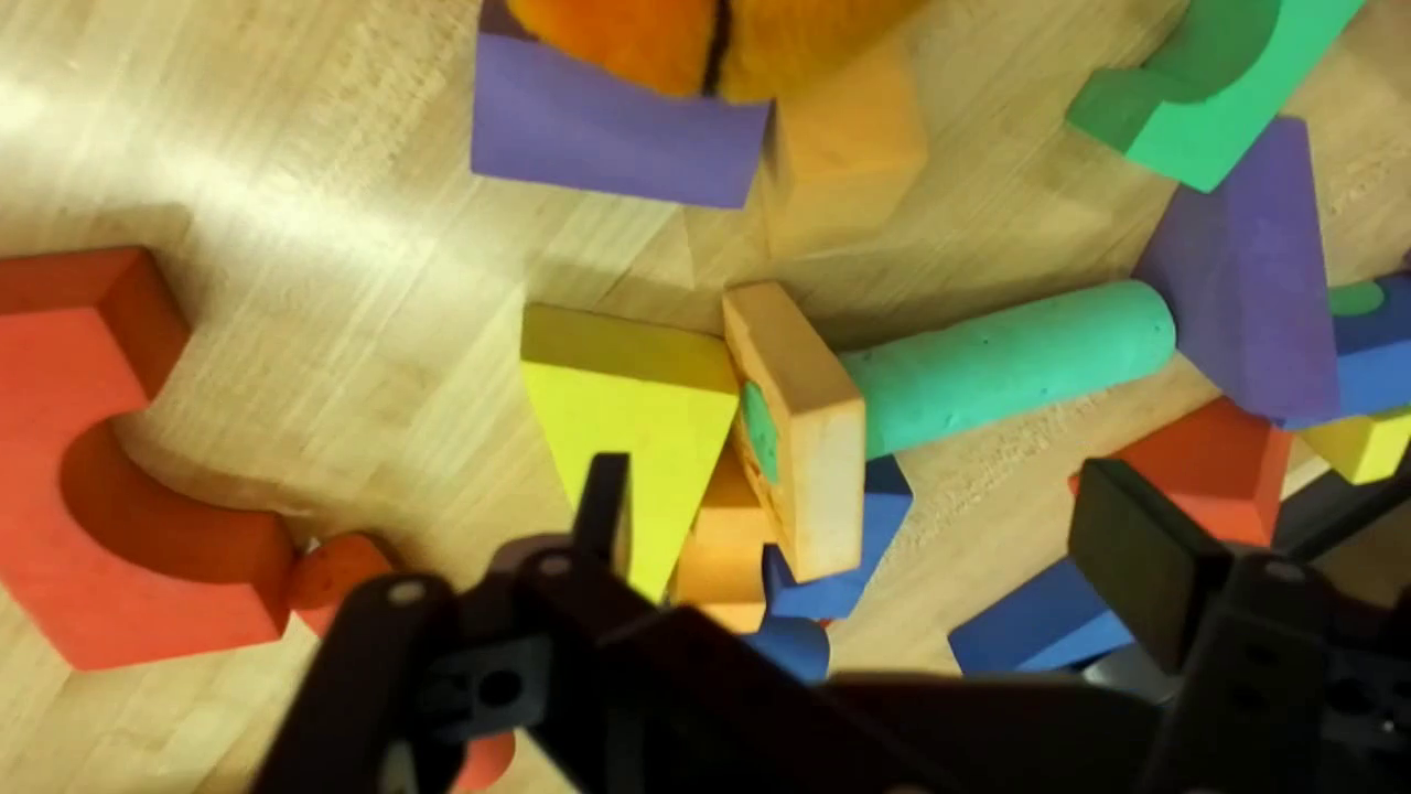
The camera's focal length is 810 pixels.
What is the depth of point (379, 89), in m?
0.232
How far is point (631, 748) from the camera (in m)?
0.095
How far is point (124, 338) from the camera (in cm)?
23.0
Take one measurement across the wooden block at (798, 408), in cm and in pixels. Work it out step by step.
Real size ≈ 9.5 cm
Edges: (787, 293), (816, 578)
Size in the image = √((816 - 787)² + (578 - 293)²) = 286 px
